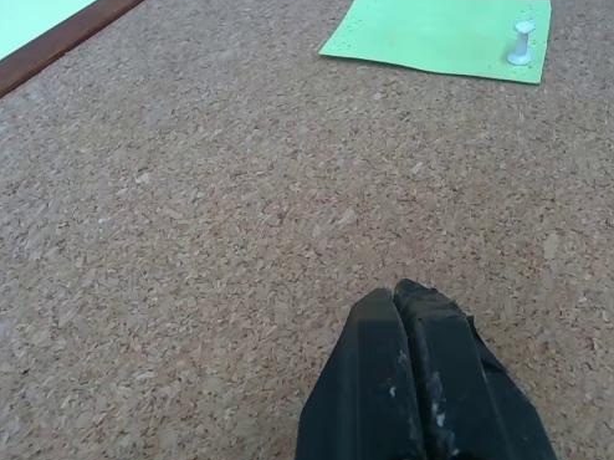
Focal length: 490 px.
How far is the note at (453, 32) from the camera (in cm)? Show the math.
True size ~ 7.6 cm
Edges: (342, 19), (547, 43)
Size in the image = sqrt((547 - 342)**2 + (43 - 19)**2) = 206 px
Distance = focal length * true size / size in the image = 490 * 7.6 / 206 = 18.1 cm
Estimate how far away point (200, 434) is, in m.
0.093
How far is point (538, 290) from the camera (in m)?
0.107
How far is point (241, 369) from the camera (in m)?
0.100
